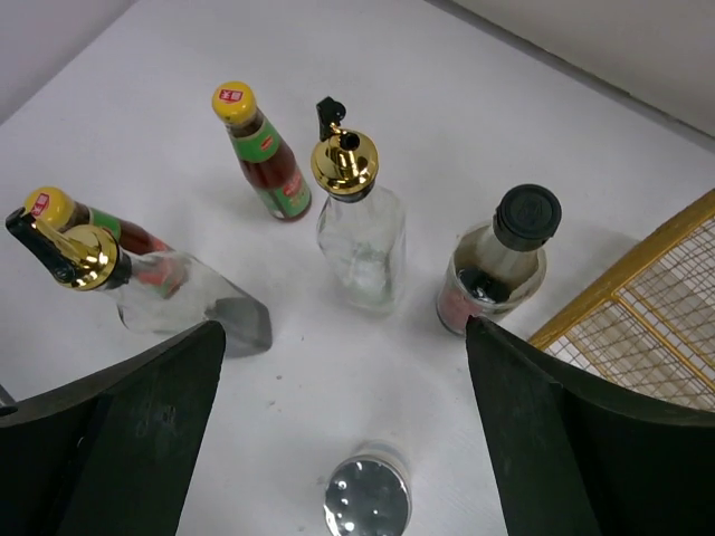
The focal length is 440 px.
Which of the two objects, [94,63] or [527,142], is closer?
[527,142]

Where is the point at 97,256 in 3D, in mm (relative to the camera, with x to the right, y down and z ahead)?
(-138, -8, 231)

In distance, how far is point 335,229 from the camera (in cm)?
28.3

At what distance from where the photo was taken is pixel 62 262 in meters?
0.214

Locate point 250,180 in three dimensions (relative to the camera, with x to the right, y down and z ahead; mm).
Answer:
(-103, -86, 419)

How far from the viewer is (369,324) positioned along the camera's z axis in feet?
1.531

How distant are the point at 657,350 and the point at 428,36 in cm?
45.3

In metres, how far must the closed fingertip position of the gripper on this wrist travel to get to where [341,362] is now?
0.318

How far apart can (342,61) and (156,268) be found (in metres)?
0.407

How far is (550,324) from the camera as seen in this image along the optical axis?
16.69 inches

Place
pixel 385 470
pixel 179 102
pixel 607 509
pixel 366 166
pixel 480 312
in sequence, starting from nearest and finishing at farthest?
pixel 607 509 < pixel 366 166 < pixel 385 470 < pixel 480 312 < pixel 179 102

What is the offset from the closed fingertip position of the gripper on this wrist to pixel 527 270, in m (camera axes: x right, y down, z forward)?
(0.109, -0.019, 0.122)

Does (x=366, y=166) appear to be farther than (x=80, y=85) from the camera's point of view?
No

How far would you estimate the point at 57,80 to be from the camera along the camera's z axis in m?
0.607

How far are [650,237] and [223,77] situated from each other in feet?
1.759

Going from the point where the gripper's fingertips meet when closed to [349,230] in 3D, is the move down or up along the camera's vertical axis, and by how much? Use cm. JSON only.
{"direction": "up", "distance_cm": 4.5}

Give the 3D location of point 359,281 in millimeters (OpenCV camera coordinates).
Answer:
(0, 9, 365)

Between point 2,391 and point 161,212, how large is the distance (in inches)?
10.28

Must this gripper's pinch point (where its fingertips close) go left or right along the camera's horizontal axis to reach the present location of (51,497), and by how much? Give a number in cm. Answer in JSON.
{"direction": "left", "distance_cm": 4.2}

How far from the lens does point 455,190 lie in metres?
0.501

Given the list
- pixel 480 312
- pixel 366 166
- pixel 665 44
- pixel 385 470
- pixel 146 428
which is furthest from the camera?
pixel 665 44

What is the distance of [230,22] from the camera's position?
605 mm

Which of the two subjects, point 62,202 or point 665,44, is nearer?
point 62,202

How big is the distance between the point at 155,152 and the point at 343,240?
1.261 feet

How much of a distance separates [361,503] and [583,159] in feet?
1.420

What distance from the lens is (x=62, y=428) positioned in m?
0.069

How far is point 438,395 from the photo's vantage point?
0.439 m
